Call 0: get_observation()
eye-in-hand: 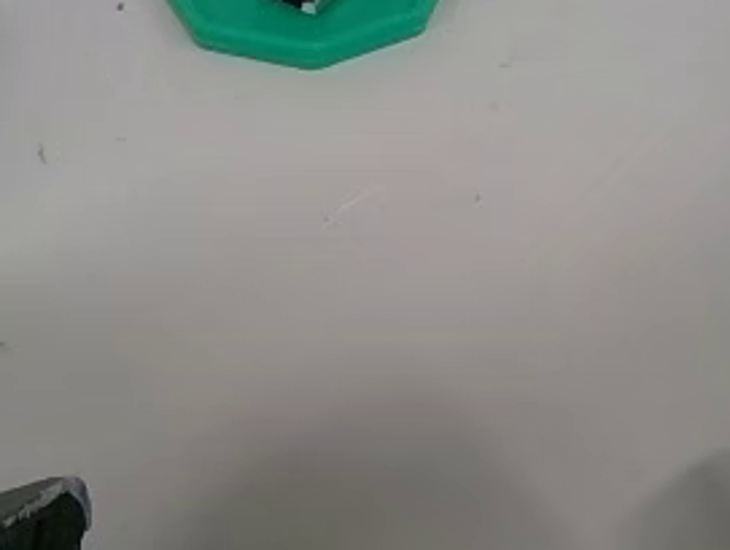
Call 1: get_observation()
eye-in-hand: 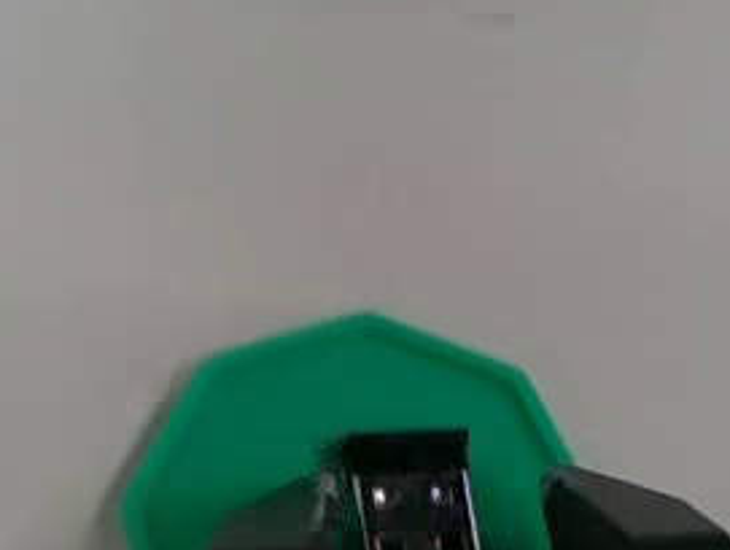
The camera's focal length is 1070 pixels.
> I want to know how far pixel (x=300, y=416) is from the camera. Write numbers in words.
Eleven centimetres
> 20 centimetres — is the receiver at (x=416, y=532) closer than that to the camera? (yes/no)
Yes
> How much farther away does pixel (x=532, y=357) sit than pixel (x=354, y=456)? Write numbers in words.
Two centimetres
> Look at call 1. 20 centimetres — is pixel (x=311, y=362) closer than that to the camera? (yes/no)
Yes
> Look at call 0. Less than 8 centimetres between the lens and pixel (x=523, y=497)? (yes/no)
No
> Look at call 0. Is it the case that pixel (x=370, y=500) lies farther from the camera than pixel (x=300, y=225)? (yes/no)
No
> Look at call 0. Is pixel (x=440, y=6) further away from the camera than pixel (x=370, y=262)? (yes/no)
Yes
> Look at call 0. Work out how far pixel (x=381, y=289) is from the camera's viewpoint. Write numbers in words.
Fourteen centimetres
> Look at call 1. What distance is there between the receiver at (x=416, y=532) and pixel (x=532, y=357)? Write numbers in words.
Three centimetres
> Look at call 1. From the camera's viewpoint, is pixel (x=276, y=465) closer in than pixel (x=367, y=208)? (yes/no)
Yes
